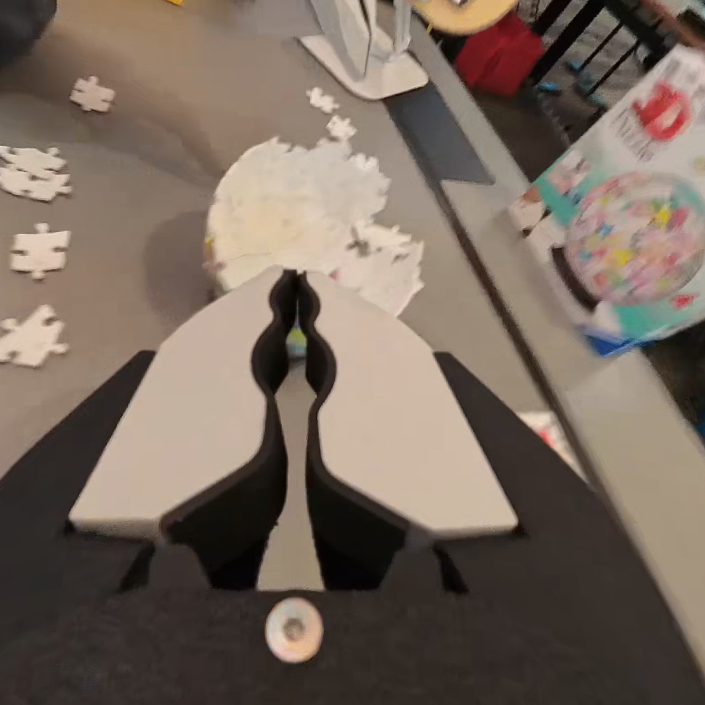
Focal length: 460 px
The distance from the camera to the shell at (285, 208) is 0.263 m.
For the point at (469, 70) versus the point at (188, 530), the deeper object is the point at (469, 70).
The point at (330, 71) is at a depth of 0.501 m.
